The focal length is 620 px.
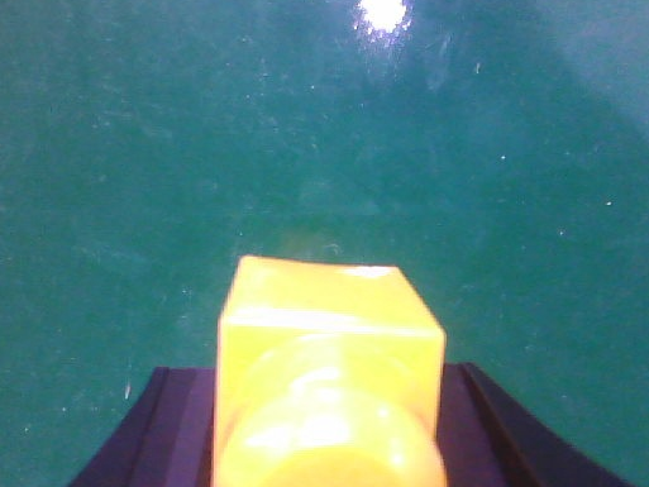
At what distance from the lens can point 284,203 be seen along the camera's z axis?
24.6 centimetres

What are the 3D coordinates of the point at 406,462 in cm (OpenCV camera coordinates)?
(1.0, 2.7, 7.8)

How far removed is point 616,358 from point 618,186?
0.225 ft

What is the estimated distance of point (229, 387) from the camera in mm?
93

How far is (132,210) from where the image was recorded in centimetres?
24.4

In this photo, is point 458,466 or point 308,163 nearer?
point 458,466

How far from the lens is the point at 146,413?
102mm

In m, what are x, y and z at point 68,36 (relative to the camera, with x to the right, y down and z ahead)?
(-0.098, -0.080, 0.241)

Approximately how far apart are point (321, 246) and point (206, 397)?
5.73 inches

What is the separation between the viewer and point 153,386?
110 mm

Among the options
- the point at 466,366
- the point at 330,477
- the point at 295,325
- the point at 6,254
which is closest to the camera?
the point at 330,477

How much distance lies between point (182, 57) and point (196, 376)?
165 mm

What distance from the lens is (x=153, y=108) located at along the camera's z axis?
243mm

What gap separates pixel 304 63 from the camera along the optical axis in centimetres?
24.4

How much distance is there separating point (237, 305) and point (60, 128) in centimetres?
17.6

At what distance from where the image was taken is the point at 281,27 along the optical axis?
24.4 cm

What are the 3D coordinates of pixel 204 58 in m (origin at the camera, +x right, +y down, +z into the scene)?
(-0.047, -0.072, 0.243)

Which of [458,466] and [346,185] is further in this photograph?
[346,185]

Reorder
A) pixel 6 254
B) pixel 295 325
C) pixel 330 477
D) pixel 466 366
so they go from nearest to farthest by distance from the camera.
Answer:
pixel 330 477
pixel 295 325
pixel 466 366
pixel 6 254

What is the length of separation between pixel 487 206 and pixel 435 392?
0.17 meters

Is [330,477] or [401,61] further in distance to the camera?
[401,61]

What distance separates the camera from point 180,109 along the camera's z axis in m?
0.24
